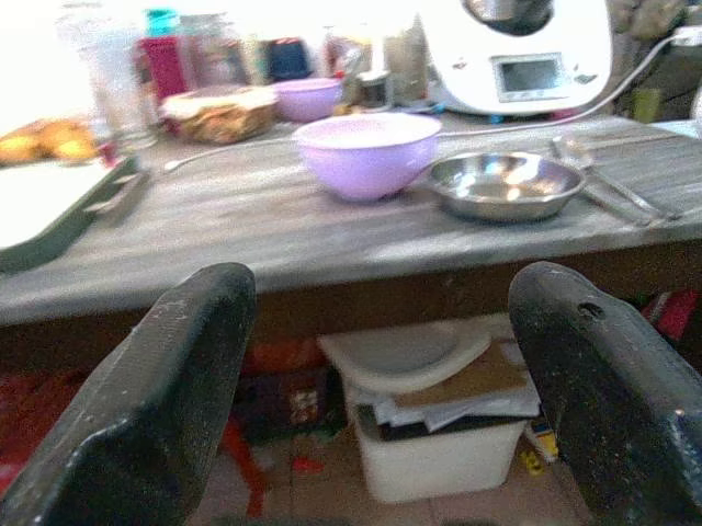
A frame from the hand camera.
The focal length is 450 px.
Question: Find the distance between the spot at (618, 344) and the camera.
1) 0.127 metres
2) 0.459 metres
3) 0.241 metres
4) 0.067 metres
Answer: 4) 0.067 metres

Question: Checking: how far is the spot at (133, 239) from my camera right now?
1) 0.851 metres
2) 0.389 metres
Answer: 2) 0.389 metres

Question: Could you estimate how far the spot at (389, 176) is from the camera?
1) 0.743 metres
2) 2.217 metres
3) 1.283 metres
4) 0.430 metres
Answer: 4) 0.430 metres

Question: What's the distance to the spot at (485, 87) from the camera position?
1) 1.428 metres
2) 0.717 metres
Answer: 2) 0.717 metres

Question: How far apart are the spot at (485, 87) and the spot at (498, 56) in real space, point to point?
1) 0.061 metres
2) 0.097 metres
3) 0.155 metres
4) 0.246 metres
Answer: 1) 0.061 metres

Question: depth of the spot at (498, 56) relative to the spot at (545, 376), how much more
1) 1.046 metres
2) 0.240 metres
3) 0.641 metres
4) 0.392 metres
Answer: 3) 0.641 metres

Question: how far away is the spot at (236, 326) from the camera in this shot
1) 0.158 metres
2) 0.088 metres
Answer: 2) 0.088 metres

